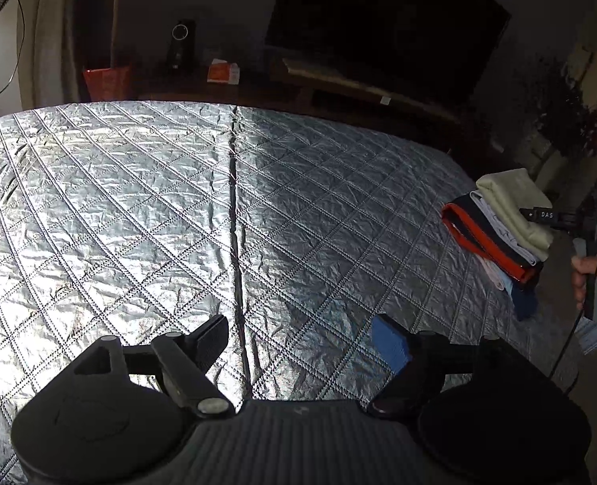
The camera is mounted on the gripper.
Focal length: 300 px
Query: Camera-to-spot at pixel column 401, row 127 range (mm)? Reply in plain English.
Result: Roughly 1176 millimeters from the viewpoint.
Query: what depth is the spot at pixel column 82, row 296 at
I need it in mm. Reply in plain English.
Result: Somewhere near 229 millimeters.
Query: Estimate the distance between the camera and the spot at pixel column 167, row 192. I need it in mm. Reply in plain English.
Result: About 355 millimeters.
Query: What's the distance to the spot at pixel column 113, row 107 from the camera position (mm)? Reply in plain English.
Result: It's 471 millimeters away.
Query: Now find how far the spot at pixel column 167, row 192 is from the spot at pixel column 234, row 280. I need it in mm. Reply in plain English.
Result: Roughly 159 millimeters in a straight line.
Query: I want the one farther from the camera, the spot at pixel column 519, row 110 or the spot at pixel column 345, row 160. Reply in plain English.
Result: Probably the spot at pixel column 519, row 110.
Query: Along the viewing direction, how far away is the spot at pixel column 234, row 280 (mm)? Reply in plain English.
Result: That's 295 millimeters.
Query: Using depth, how far is the spot at pixel column 345, row 160 from the spot at pixel column 113, row 107 (mm)? Reply in plain English.
Result: The distance is about 485 millimeters.
